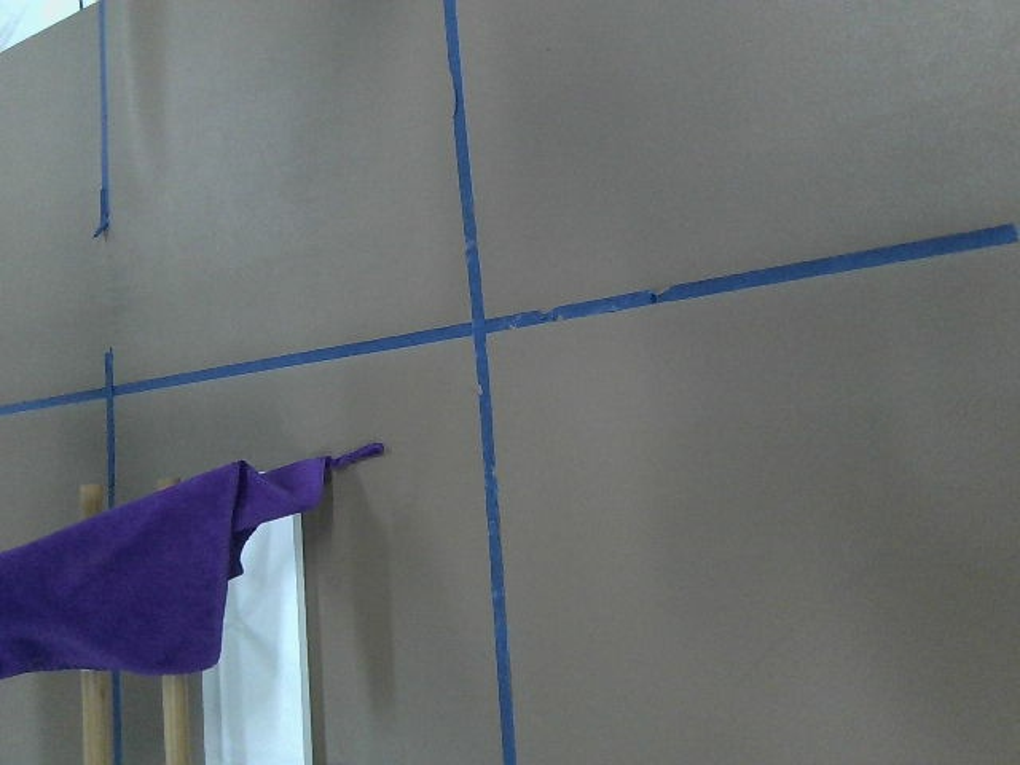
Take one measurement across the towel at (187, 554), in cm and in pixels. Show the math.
Actual span ≈ 11.4 cm
Opposite edges: (162, 489), (221, 639)
Apparent span = √((221 - 162)² + (639 - 489)²) = 161 px
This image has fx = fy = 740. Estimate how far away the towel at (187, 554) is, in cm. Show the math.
Depth = focal length × actual span / apparent span = 740 × 11.4 / 161 = 52.4 cm
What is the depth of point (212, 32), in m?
0.672
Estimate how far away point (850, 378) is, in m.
0.418
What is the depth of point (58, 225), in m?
0.757
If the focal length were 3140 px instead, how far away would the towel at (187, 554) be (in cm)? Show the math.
Depth = focal length × actual span / apparent span = 3140 × 11.4 / 161 = 222.3 cm
